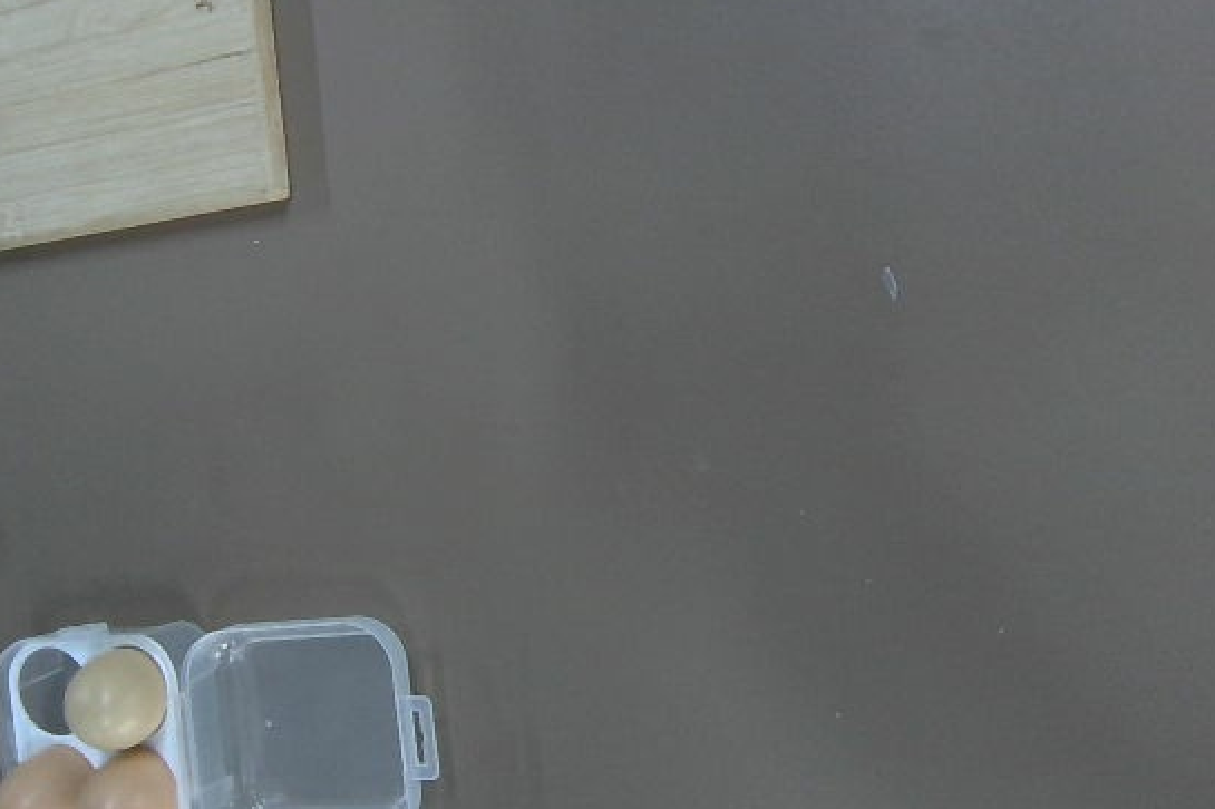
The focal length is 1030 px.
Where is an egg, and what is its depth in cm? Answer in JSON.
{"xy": [119, 691], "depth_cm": 44.4}
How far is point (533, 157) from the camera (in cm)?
43.6
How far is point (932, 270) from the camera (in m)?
0.392
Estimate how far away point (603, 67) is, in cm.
42.6
